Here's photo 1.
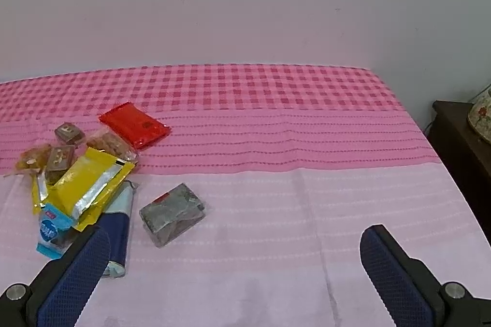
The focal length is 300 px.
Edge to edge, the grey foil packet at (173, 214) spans 4 cm.
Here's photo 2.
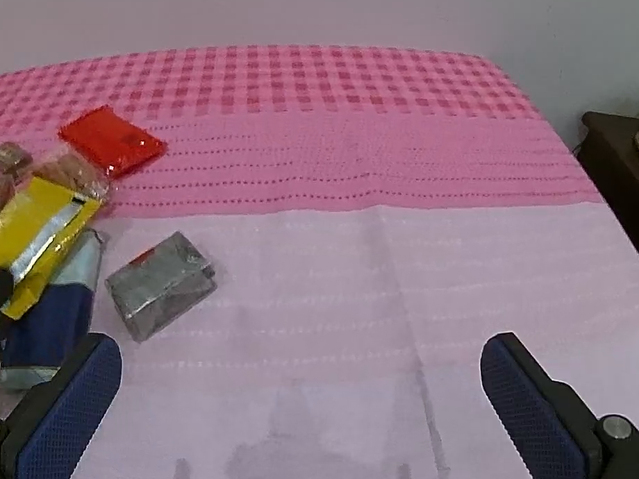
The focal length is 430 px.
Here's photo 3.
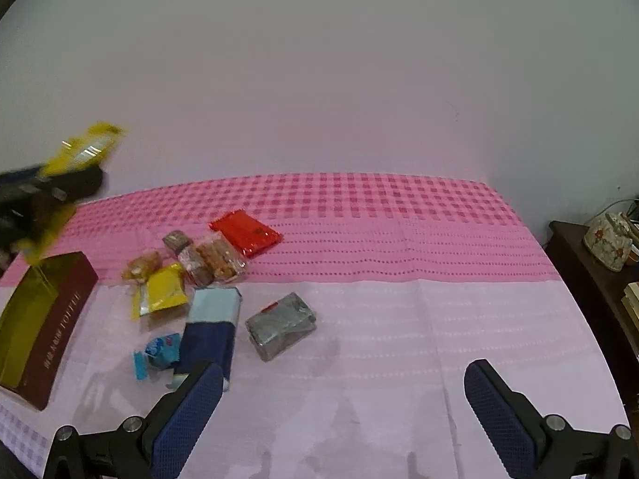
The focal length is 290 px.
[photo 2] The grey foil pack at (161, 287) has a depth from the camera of 23 cm.
